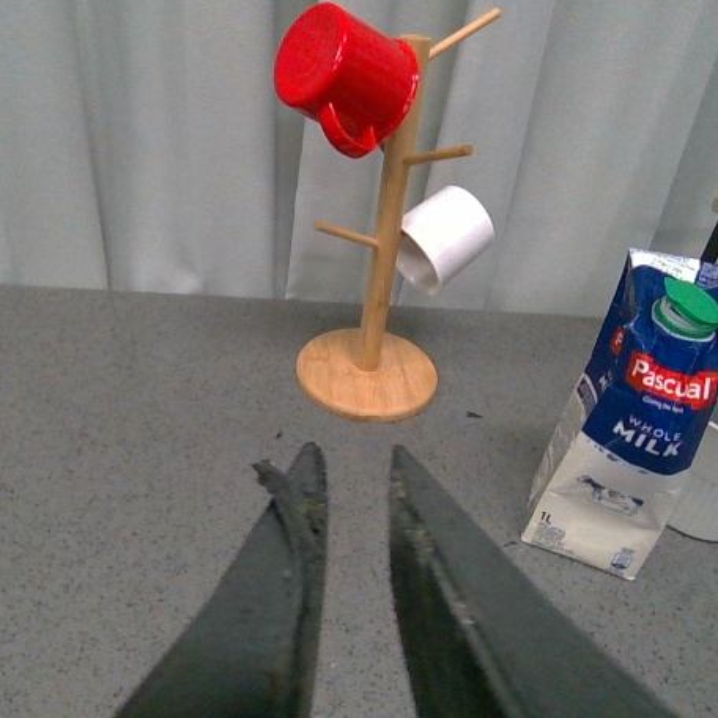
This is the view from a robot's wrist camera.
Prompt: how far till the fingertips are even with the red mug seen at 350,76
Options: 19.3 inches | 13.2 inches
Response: 13.2 inches

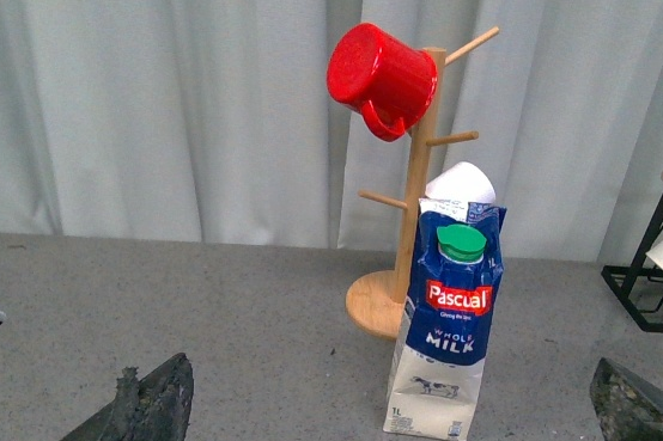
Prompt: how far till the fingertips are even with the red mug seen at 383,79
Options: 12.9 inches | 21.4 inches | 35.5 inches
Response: 12.9 inches

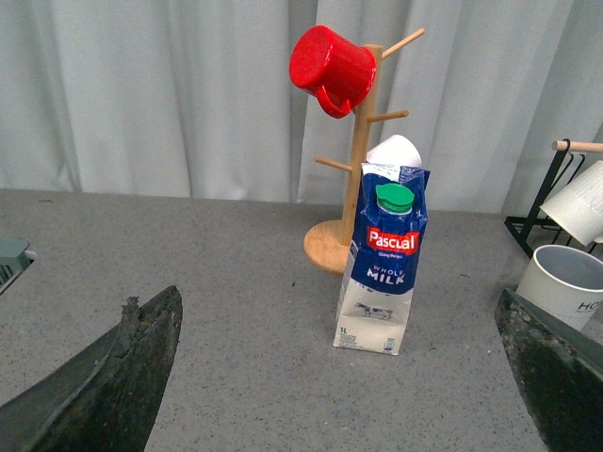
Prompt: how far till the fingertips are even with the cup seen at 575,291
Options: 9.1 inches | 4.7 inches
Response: 9.1 inches

